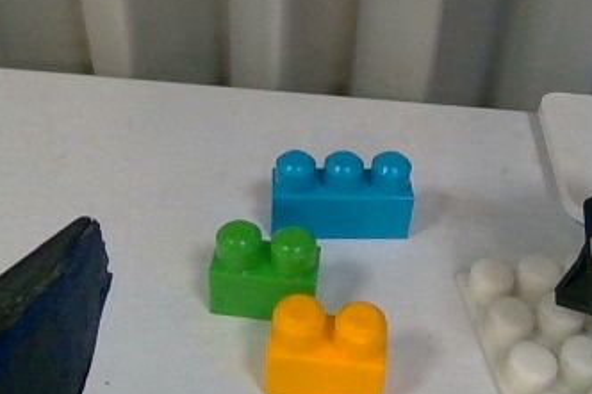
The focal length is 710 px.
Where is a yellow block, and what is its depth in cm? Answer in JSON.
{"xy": [325, 359], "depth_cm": 37.0}
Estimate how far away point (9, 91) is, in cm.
63.0
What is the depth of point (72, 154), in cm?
56.8
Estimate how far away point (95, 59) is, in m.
0.710
